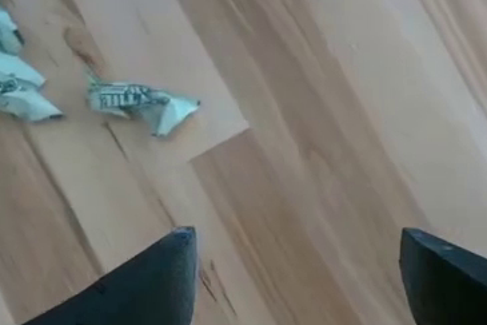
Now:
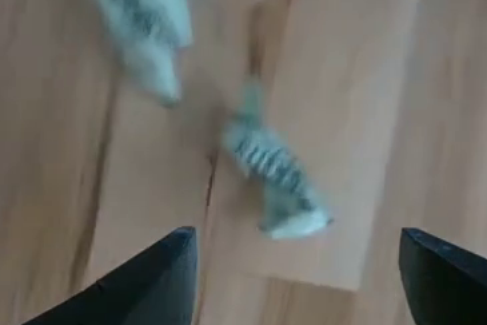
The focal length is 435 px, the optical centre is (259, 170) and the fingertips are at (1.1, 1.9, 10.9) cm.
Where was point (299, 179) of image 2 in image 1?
[151, 92]
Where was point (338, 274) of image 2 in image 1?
[229, 127]
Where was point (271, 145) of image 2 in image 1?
[120, 88]
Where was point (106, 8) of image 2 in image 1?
out of view
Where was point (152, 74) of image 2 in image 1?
[32, 108]
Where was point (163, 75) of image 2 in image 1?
[41, 105]
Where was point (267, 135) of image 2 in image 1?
[113, 84]
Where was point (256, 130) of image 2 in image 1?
[104, 86]
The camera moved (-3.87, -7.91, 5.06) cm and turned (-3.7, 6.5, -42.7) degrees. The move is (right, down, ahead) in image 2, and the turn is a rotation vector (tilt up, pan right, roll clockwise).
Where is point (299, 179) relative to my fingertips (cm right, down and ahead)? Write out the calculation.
Match in image 1: (151, 92)
Lens distortion: small
With the camera's turn undone = (151, 92) rotated by (3.7, -6.5, 42.7) degrees = (196, -11)
Disparity in y = -11 - 179 = -190 px
Pixels from centre = -11 - 170 = -181 px
Depth = (focal length * move down - pixels from centre * move ahead) / disparity = (435 * (-7.91) - (-181) * 5.06) / (-190) = (-3440.85 - (-915.86)) / (-190) = -2524.99 / (-190) = 13.3 cm
Right of the camera = (x - centre x) * depth / focal length = (299 - 259) * 13.3 / 435 = 1.2 cm
Down from the camera = (y - centre y) * depth / focal length = (179 - 170) * 13.3 / 435 = 0.3 cm
From the fingertips = (right, down, depth) - fingertips = (1.2, 0.3, 13.3) - (1.1, 1.9, 10.9) = (0.1, -1.6, 2.4) cm
Would the fingertips close on that exact spot? no
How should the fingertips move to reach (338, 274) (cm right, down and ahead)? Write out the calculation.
Match in image 1: (229, 127)
Lens distortion: small
With the camera's turn undone = (229, 127) rotated by (3.7, -6.5, 42.7) degrees = (231, 73)
Disparity in y = 73 - 274 = -201 px
Pixels from centre = 73 - 170 = -97 px
Depth = (focal length * move down - pixels from centre * move ahead) / disparity = (435 * (-7.91) - (-97) * 5.06) / (-201) = (-3440.85 - (-490.82)) / (-201) = -2950.03 / (-201) = 14.7 cm
Right of the camera = (x - centre x) * depth / focal length = (338 - 259) * 14.7 / 435 = 2.7 cm
Down from the camera = (y - centre y) * depth / focal length = (274 - 170) * 14.7 / 435 = 3.5 cm
From the fingertips = (right, down, depth) - fingertips = (2.7, 3.5, 14.7) - (1.1, 1.9, 10.9) = (1.6, 1.6, 3.8) cm
Would the fingertips close on that exact spot? no
